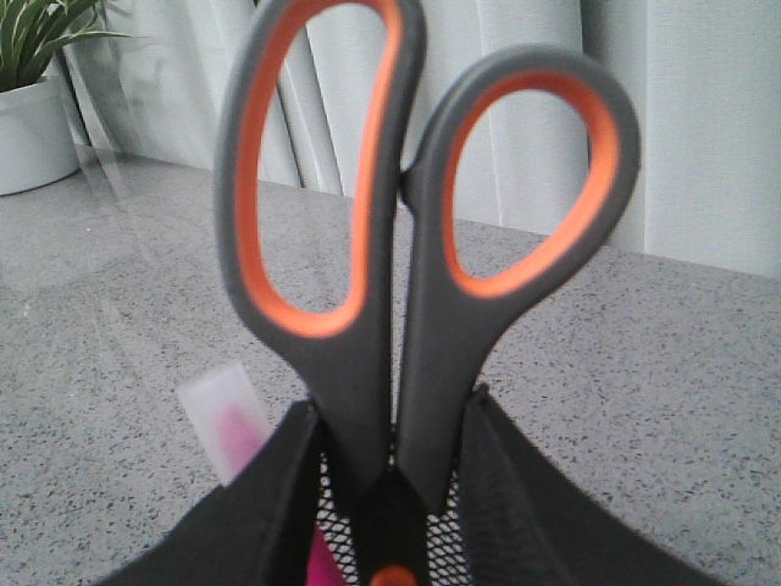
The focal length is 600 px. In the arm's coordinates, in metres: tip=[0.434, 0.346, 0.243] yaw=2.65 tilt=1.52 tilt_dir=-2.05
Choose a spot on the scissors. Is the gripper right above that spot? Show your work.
Scissors: at (392, 469)
Spot straight below the gripper: (398, 442)
Offset right in the image ≈ -0.001 m
Offset up in the image ≈ -0.012 m
Image right, in the arm's axes = (cos(yaw), sin(yaw)) = (cos(2.65), sin(2.65)) = (-0.882, 0.472)
Image up, in the arm's axes = (-sin(yaw), cos(yaw)) = (-0.472, -0.882)
Move = offset right * image right + offset up * image up = -0.001 * (-0.882, 0.472) + (-0.012) * (-0.472, -0.882) = (0.007, 0.010) m
Target = tip + move = (0.434, 0.346) + (0.007, 0.010) = (0.441, 0.356) m
Distance to move = sqrt(0.007^2 + 0.010^2) = 0.012 m
Lined up (within 0.02 m)? 0.012 < 0.02, so yes
